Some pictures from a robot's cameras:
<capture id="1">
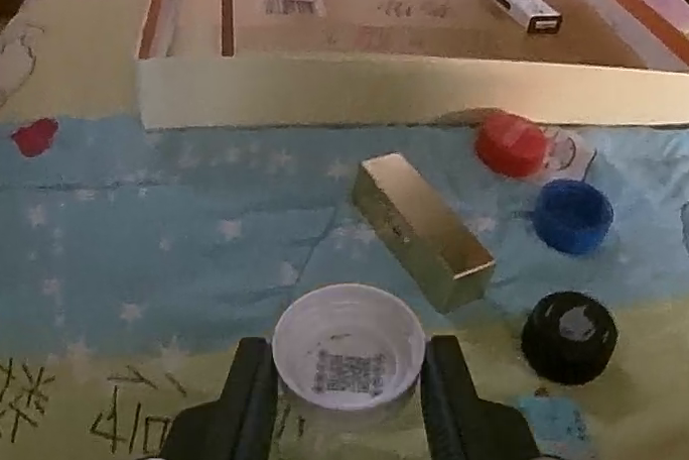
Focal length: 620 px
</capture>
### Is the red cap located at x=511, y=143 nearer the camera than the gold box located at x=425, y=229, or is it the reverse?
Should be the gold box.

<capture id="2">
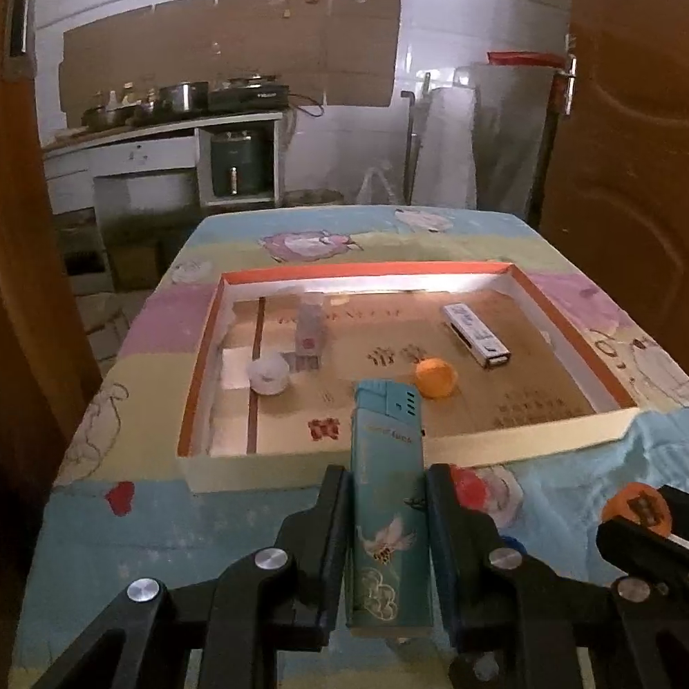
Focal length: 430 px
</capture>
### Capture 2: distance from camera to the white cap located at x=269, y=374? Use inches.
I'd say 11.6 inches.

